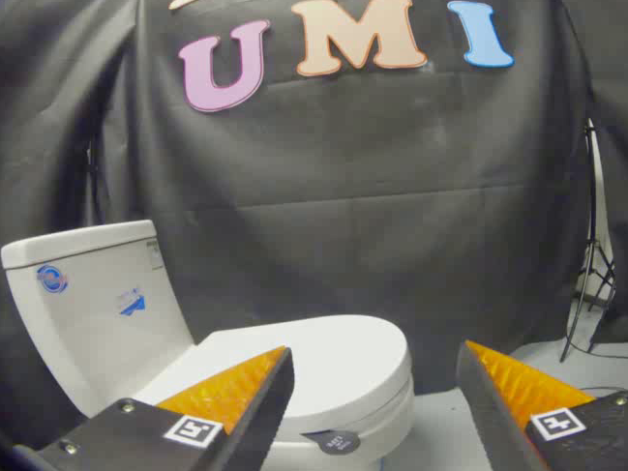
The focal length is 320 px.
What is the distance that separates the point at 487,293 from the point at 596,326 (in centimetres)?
55.5

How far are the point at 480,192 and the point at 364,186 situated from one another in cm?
31.2

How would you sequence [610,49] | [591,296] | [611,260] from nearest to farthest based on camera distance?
[610,49] < [611,260] < [591,296]

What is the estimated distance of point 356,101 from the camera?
31.00 inches

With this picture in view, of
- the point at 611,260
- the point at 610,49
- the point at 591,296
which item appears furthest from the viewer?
the point at 591,296

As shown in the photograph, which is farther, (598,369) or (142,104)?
(142,104)

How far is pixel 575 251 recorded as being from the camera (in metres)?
0.755

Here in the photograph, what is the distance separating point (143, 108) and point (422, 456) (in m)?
1.429

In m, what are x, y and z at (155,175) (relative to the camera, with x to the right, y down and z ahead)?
(-0.519, -0.212, 0.917)

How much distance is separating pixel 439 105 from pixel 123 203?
977 millimetres

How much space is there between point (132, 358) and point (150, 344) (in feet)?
0.231

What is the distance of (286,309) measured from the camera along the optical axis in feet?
2.960

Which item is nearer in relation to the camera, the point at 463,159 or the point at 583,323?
the point at 463,159

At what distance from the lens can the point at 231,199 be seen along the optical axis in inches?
34.93

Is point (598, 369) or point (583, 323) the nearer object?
point (598, 369)

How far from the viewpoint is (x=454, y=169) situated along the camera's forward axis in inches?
29.77

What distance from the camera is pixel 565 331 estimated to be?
2.761ft

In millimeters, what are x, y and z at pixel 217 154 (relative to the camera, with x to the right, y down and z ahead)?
(-294, -268, 882)

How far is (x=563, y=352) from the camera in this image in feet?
2.459

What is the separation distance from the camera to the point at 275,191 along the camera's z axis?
86.2 cm

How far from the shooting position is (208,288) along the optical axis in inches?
37.03

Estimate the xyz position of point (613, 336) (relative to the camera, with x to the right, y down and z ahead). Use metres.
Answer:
(1.036, 0.436, 0.692)

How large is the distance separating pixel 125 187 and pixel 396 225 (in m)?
0.826
